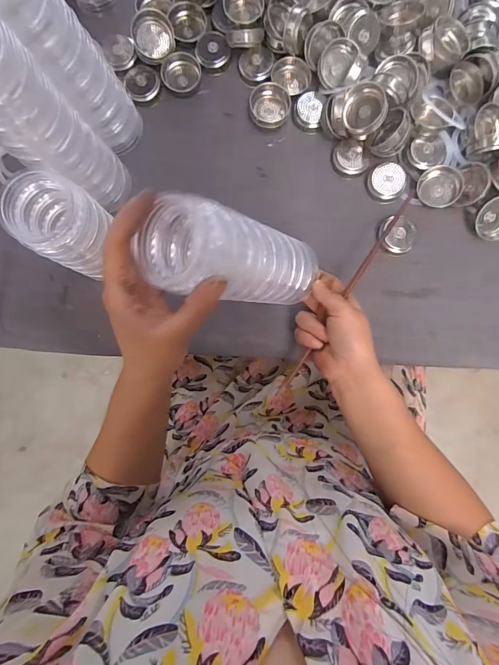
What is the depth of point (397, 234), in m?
0.385
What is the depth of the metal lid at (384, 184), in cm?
38.8
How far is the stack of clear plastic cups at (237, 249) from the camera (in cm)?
28.8
